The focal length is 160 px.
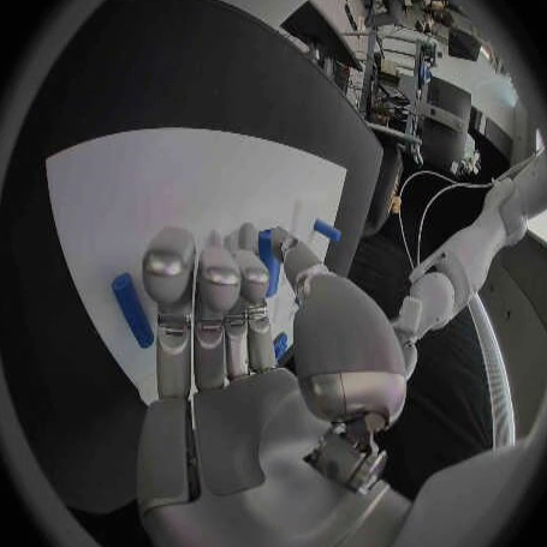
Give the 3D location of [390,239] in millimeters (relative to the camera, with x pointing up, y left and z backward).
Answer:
(479, -2032, -2364)

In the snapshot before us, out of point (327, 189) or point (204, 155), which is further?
point (327, 189)

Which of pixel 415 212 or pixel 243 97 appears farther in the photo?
pixel 415 212

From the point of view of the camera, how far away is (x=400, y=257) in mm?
1960

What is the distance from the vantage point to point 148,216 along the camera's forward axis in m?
0.085

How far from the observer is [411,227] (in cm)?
208.3

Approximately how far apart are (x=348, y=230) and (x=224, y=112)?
418 mm

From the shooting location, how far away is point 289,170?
0.536 feet

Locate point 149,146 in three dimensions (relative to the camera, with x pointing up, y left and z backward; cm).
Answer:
(6.2, 7.5, -6.9)

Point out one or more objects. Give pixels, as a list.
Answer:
- thin blue pin (268, 261)

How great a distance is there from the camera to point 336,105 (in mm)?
177

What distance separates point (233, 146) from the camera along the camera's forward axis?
0.110 meters

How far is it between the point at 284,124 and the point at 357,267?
1704mm

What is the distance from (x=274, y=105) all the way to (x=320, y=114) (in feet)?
0.273

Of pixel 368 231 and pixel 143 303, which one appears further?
pixel 368 231

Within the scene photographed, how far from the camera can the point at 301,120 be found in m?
0.150

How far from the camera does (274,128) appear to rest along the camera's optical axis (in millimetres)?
132

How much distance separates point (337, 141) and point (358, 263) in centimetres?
164.9
